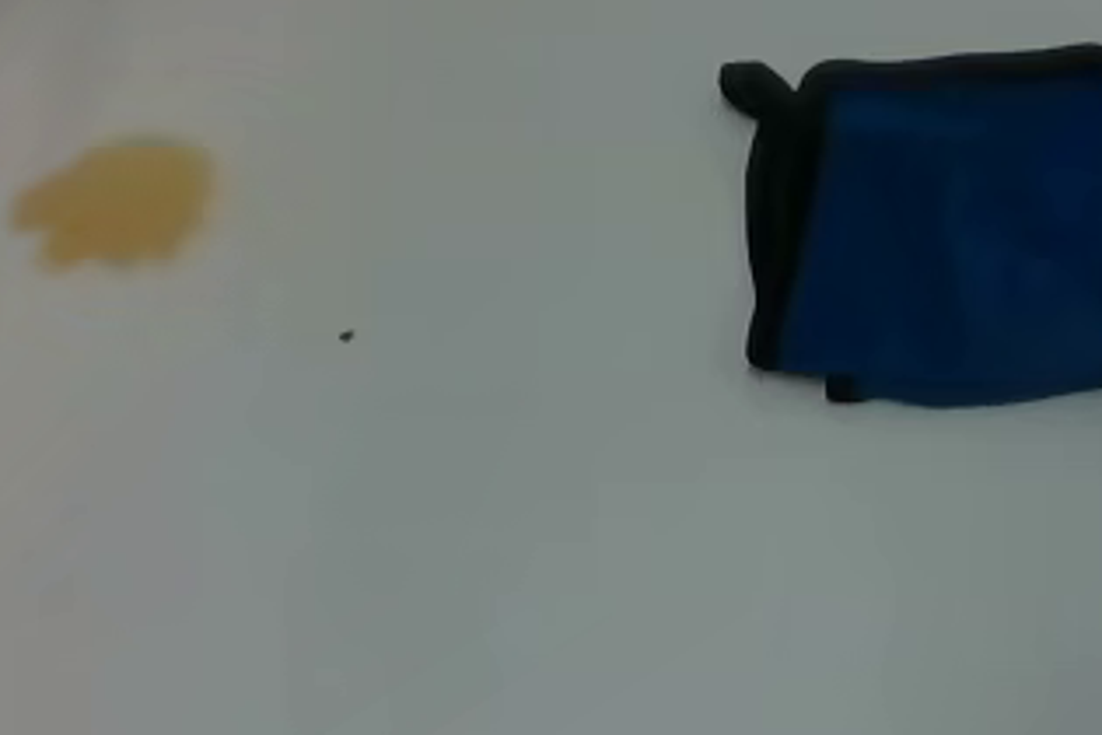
Prompt: Looking at the picture, what's the actual width of the stain? Measure in centimetres. No need to be exact.
Response: Somewhere near 6 cm.

Prompt: What's the camera depth reading for the rag? Measure in centimetres. No need to be exact.
Response: That's 59 cm.

Prompt: need distance the rag at pixel (974, 218) to the stain at pixel (113, 204)
Measure in centimetres. No need to be exact.
Response: Roughly 25 cm.

